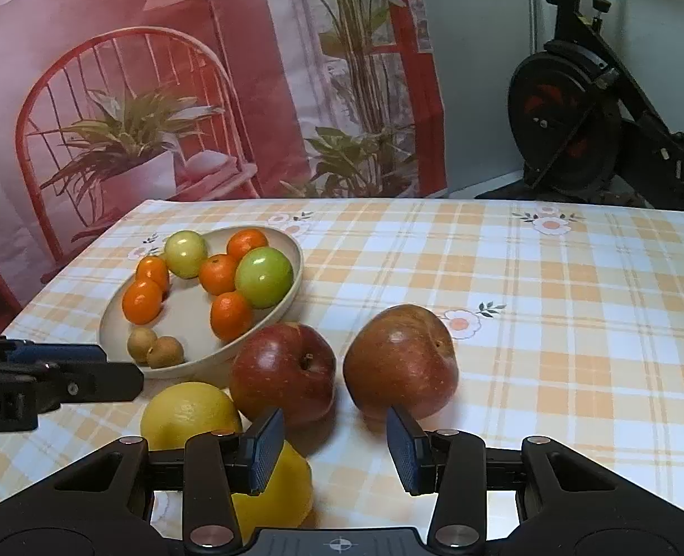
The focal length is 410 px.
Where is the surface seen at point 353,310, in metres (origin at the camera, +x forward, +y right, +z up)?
(0.322, 0.009, -0.025)

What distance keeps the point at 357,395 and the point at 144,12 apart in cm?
70.7

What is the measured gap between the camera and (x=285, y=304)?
30.7cm

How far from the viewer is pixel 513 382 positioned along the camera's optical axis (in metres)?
0.23

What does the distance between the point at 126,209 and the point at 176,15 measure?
1.203ft

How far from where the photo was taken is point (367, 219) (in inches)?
17.20

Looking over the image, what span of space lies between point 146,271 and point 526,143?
1328 mm

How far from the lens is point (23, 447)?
259mm

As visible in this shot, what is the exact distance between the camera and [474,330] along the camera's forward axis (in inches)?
10.94

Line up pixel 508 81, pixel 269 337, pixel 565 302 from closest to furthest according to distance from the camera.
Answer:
pixel 269 337 < pixel 565 302 < pixel 508 81

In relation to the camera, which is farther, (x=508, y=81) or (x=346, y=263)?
(x=508, y=81)

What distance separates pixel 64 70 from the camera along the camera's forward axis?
1.676 ft

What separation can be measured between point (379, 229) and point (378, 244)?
2.9 centimetres

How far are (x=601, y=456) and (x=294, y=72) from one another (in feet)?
2.63

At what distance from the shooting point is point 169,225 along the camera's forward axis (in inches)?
21.50

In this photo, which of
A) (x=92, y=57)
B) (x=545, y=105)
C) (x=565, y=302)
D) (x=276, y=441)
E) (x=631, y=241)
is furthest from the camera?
(x=545, y=105)

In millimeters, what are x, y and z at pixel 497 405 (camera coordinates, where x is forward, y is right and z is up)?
(224, 91, -73)

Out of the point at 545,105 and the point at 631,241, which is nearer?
the point at 631,241

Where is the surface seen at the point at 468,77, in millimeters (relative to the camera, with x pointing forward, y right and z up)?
(1278, 435, 701)

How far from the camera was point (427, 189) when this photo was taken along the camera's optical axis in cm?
107.0

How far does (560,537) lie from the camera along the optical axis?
47 mm

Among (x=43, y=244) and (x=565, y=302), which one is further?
(x=43, y=244)

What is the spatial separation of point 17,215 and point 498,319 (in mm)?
744
